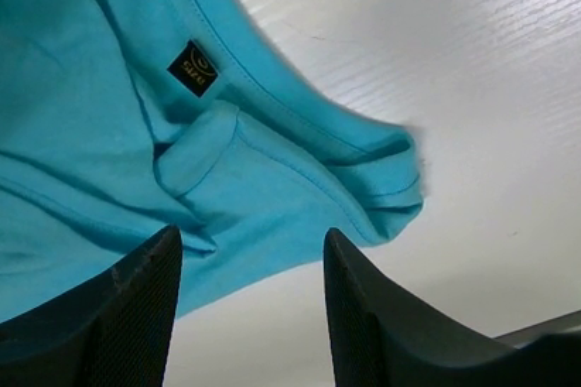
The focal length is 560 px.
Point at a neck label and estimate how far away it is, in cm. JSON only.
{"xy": [192, 69], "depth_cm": 20.5}
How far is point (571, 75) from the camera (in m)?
0.210
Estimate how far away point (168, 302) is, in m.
0.132
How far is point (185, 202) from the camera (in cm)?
24.0
